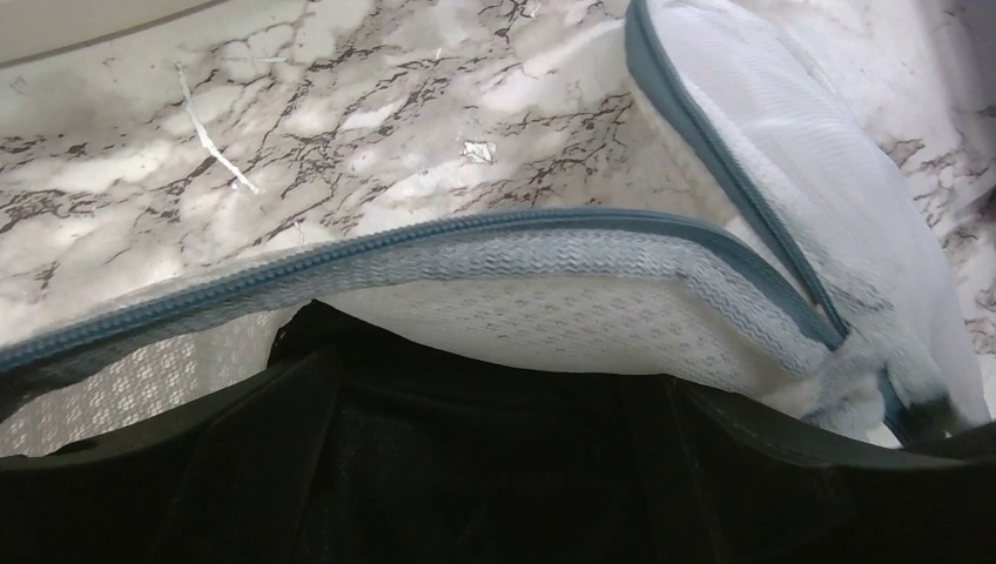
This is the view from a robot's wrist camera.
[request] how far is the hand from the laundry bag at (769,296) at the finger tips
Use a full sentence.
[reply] The distance from the fingertips to the laundry bag at (769,296) is 8.1 cm.
